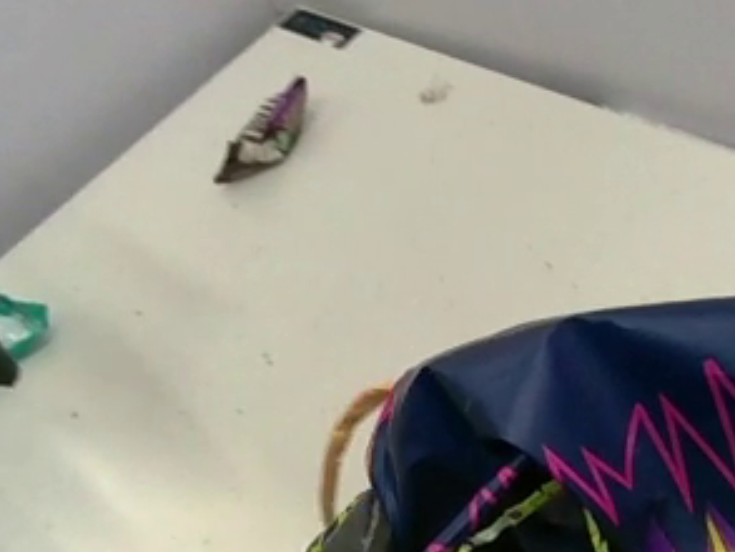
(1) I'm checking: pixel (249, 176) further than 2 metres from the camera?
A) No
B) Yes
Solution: A
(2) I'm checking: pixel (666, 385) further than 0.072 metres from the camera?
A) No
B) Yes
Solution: B
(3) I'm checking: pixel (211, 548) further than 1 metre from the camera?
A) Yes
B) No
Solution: B
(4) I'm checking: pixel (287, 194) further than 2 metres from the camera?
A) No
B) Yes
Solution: A
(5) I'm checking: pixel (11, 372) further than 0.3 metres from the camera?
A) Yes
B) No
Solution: A
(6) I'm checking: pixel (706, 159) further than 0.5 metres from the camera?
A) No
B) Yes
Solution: B
